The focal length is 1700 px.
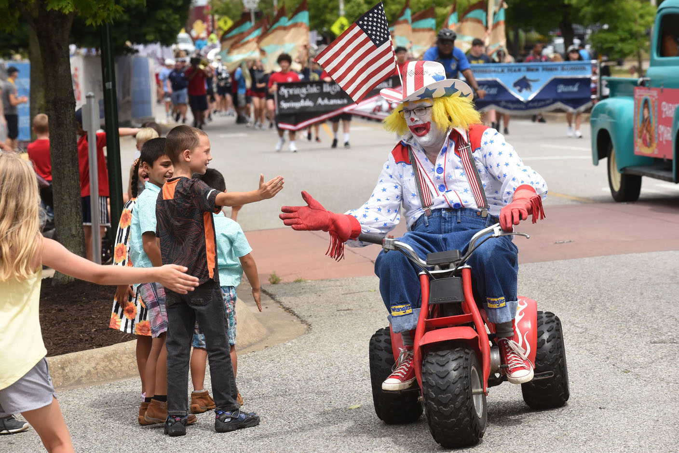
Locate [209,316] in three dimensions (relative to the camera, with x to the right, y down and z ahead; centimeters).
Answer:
(-64, 44, 832)

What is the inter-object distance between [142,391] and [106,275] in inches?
129

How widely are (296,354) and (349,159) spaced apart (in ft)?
70.2

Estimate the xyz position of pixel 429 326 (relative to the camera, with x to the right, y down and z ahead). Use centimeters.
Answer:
(41, 45, 765)

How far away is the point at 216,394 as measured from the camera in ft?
27.7

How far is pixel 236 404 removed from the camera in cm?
853

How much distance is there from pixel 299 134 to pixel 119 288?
34.1m

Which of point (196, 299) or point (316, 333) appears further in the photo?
point (316, 333)

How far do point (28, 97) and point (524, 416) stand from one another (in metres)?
38.5

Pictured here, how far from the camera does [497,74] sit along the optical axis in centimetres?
3695

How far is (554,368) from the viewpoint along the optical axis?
826 cm

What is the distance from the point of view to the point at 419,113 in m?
8.40

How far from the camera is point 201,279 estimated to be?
818 cm

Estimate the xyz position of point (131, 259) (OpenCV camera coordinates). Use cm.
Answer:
(-112, 18, 914)

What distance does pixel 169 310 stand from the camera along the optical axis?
8383 millimetres

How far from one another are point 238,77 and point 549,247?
118 ft

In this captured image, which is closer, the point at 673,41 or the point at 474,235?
the point at 474,235

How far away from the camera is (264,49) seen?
47.5m

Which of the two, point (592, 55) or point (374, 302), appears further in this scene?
point (592, 55)

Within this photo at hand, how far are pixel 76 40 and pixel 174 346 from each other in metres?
39.4

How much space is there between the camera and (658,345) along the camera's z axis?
10.4 m

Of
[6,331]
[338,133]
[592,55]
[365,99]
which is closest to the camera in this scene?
[6,331]

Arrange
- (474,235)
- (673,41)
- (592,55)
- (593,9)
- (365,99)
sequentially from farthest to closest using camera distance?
(592,55)
(593,9)
(365,99)
(673,41)
(474,235)
